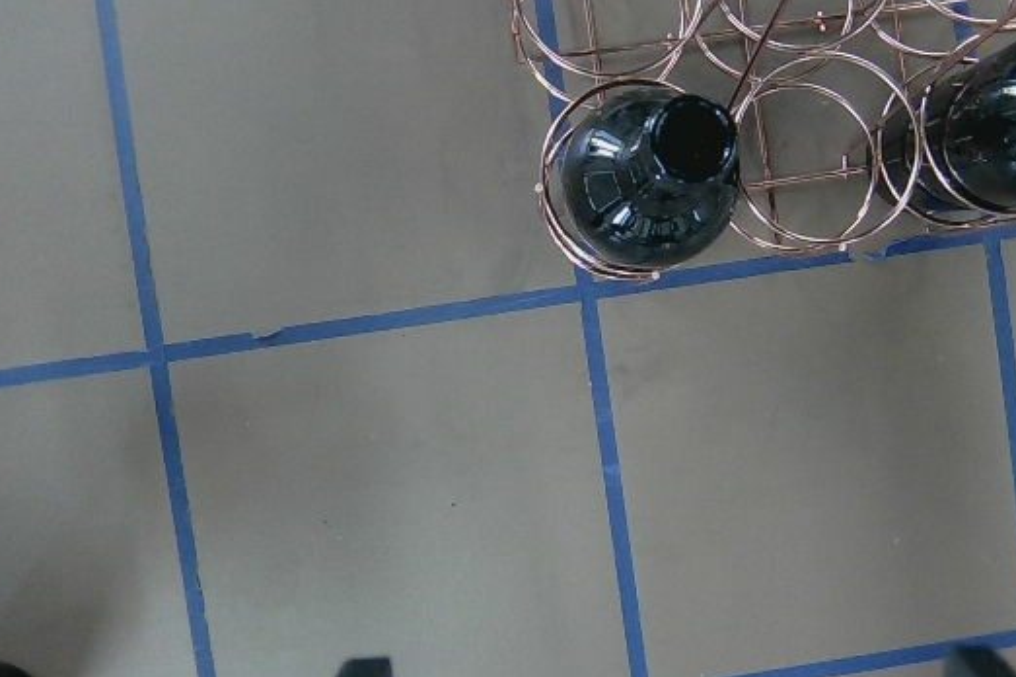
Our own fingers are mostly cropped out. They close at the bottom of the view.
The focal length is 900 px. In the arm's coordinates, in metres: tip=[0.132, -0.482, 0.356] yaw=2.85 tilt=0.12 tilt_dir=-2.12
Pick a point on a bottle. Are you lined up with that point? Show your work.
Bottle: pixel (651, 162)
Going straight down, the gripper lands at: (601, 454)
Gap right in the image ≈ 0.009 m
Gap up in the image ≈ 0.112 m
Image right, in the arm's axes = (cos(yaw), sin(yaw)) = (cos(2.85), sin(2.85)) = (-0.958, 0.287)
Image up, in the arm's axes = (-sin(yaw), cos(yaw)) = (-0.287, -0.958)
Move = gap right × image right + gap up × image up = 0.009 × (-0.958, 0.287) + 0.112 × (-0.287, -0.958) = (-0.041, -0.105) m
New position = tip + move = (0.132, -0.482) + (-0.041, -0.105) = (0.091, -0.587) m
Length of the move = √((-0.041)² + (-0.105)²) = 0.113 m
Lined up (within 0.02 m)? 0.113 ≥ 0.02, so no
